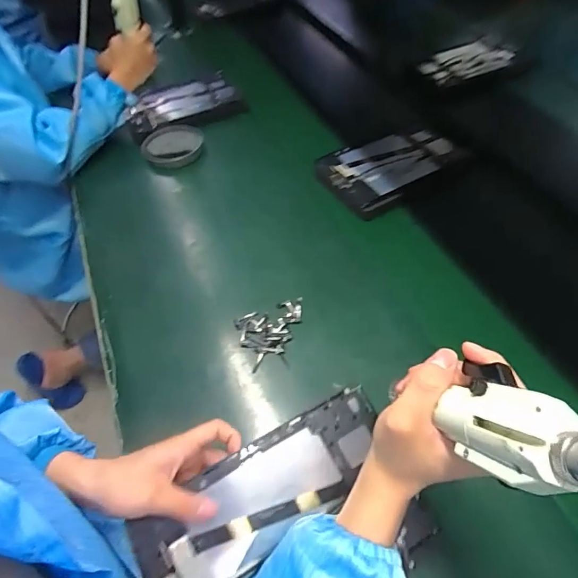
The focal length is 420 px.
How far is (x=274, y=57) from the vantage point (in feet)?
4.26

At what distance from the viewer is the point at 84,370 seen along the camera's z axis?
1.28 m

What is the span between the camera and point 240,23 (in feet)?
4.28

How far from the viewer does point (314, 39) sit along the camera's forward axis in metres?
1.26

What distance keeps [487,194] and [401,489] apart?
547 mm

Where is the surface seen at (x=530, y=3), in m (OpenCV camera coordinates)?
(0.699, -0.825, 1.213)

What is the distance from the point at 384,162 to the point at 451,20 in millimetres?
881

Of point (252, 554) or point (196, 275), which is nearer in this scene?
point (252, 554)

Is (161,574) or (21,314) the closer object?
(161,574)

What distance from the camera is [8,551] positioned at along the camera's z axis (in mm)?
247

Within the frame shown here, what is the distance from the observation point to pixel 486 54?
956mm

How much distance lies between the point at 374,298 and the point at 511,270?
8.78 inches

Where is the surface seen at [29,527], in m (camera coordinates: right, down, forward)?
(-0.158, 0.145, 0.254)

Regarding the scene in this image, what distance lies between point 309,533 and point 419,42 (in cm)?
151.0

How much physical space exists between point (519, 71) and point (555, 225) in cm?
47.5

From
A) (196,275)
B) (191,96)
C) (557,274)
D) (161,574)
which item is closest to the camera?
(161,574)

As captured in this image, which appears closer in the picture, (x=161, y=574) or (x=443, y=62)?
(x=161, y=574)

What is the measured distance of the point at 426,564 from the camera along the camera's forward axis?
419 millimetres

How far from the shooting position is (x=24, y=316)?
1.19 metres

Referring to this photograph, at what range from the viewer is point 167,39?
118.4cm

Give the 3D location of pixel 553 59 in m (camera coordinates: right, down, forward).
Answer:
(0.794, -0.688, 1.258)

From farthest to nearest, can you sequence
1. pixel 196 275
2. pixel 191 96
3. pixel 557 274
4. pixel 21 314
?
pixel 21 314 → pixel 191 96 → pixel 196 275 → pixel 557 274

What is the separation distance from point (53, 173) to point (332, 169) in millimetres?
502
